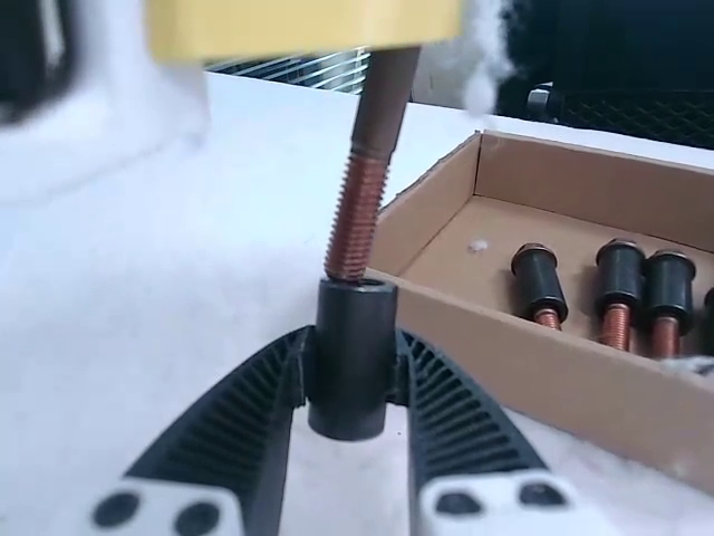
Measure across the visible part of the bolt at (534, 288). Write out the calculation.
Physical size ≈ 1.7 cm
Opposite edges: (519, 292), (559, 283)
Size in pixels = √((559 − 519)² + (292 − 283)²) = 41 px
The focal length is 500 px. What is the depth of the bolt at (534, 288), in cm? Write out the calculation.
Depth = focal length × physical size ÷ size in pixels = 500 × 1.7 ÷ 41 = 20.7 cm
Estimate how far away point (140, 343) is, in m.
0.235
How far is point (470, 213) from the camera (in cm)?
29.4
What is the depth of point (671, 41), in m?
0.578
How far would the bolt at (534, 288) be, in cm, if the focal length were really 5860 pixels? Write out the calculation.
Depth = focal length × physical size ÷ size in pixels = 5860 × 1.7 ÷ 41 = 243.0 cm
